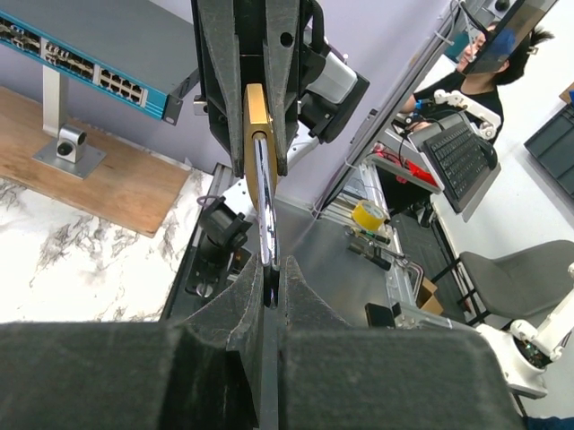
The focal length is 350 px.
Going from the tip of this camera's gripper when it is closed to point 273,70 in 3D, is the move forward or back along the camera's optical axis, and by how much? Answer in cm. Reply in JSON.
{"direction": "forward", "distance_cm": 5.4}

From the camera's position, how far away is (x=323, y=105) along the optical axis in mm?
581

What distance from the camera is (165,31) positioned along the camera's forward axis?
0.60m

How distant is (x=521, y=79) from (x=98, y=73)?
3.17m

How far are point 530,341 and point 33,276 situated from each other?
1.03 m

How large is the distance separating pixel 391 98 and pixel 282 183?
0.35 meters

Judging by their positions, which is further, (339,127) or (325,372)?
(339,127)

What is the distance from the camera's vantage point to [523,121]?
2.56 m

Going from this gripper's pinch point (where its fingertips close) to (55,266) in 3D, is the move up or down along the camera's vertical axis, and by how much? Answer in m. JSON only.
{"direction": "down", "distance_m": 0.058}

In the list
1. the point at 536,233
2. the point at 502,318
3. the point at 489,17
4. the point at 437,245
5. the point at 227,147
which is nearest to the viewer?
the point at 227,147

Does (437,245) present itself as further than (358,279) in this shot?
Yes

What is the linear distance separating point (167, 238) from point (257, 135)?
58.2 cm

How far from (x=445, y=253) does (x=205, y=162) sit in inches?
96.77

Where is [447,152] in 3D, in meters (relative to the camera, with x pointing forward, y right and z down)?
(0.671, 0.303, -0.128)

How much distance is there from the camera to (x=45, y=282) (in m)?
0.54

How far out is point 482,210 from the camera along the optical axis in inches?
105.01

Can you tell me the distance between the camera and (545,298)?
188.4cm

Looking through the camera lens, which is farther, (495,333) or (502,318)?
(502,318)

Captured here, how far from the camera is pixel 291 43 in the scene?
0.680 feet

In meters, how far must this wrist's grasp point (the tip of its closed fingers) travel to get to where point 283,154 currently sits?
0.07

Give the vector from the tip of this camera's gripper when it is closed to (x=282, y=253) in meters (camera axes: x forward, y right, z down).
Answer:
(0.674, -0.009, 0.062)

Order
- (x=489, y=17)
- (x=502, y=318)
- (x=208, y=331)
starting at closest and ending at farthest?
(x=208, y=331)
(x=489, y=17)
(x=502, y=318)

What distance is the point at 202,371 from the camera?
4.0 cm

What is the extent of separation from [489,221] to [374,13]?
2333mm

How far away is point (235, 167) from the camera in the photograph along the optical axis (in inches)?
7.54

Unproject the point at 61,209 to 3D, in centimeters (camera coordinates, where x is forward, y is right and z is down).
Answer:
(63.8, -41.8, -1.9)

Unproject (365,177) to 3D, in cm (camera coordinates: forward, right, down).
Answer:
(127.3, 27.6, -15.1)
